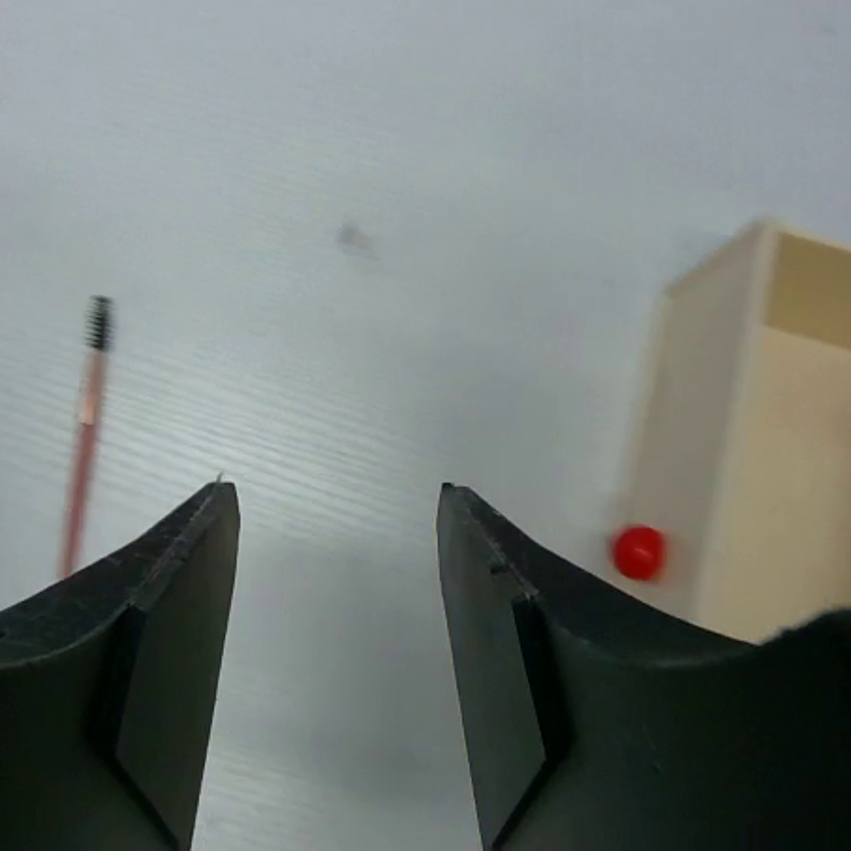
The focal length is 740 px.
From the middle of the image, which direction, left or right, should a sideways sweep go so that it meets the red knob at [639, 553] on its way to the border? Right.
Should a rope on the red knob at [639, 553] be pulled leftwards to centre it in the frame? Yes.
